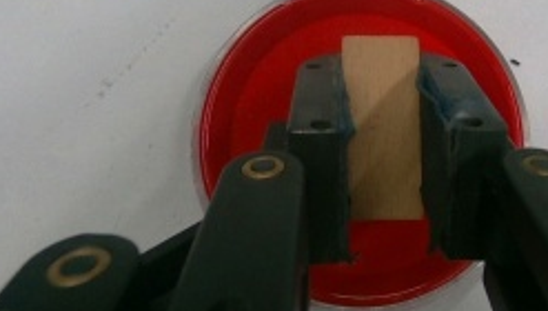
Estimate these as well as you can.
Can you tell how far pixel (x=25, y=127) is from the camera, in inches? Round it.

5 in

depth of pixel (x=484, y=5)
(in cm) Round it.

12 cm

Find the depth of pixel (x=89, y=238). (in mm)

71 mm

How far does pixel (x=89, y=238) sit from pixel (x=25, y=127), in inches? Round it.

3 in

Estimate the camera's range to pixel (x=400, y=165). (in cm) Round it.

10 cm

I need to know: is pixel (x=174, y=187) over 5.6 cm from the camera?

yep

